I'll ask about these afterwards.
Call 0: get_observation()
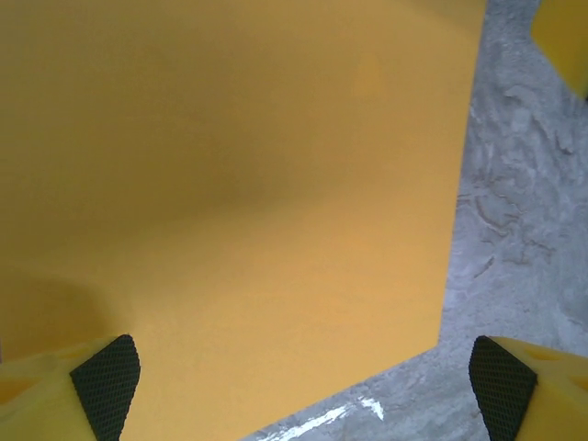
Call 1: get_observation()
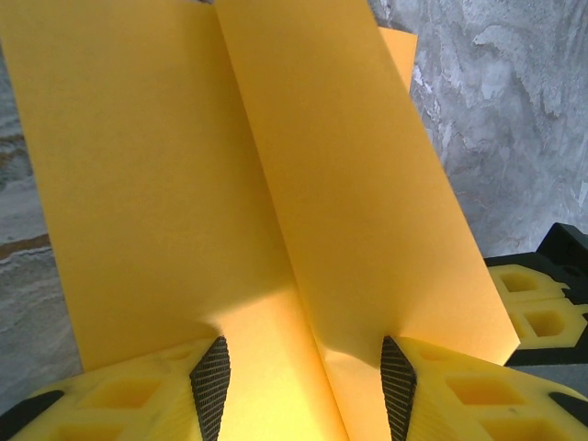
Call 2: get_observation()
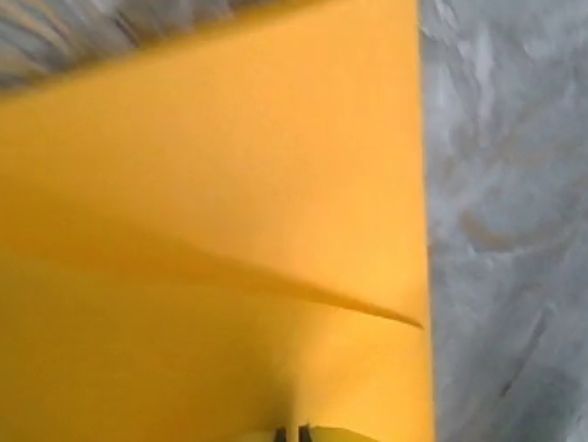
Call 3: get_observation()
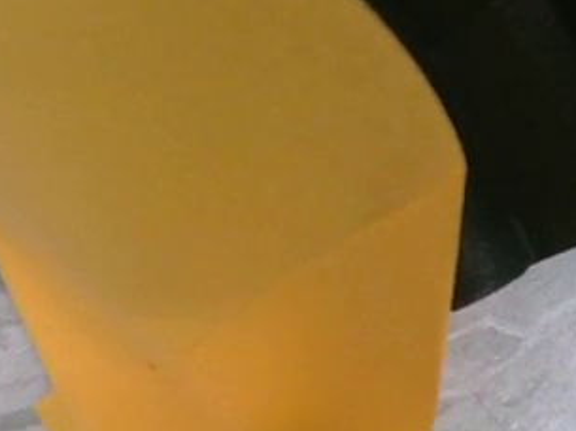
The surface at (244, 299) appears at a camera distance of 2.8 inches.
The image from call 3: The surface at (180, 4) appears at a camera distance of 2.6 inches.
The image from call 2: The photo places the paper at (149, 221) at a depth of 2.8 inches.
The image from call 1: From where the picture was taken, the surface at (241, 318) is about 3.5 inches away.
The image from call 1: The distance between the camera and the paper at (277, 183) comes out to 3.2 inches.
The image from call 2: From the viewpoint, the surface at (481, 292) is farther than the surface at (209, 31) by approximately 2.3 inches.
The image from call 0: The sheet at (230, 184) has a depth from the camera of 4.5 inches.
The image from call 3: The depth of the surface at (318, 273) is 2.6 inches.
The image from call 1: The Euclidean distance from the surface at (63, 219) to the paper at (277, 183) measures 1.6 inches.
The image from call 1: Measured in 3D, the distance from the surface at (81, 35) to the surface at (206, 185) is 1.3 inches.
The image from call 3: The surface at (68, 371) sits 4.6 inches from the camera.
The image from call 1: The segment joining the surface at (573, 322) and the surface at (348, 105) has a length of 3.9 inches.
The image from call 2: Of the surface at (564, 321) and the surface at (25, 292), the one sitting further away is the surface at (564, 321).
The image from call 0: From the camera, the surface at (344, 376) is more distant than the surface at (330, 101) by 1.3 inches.
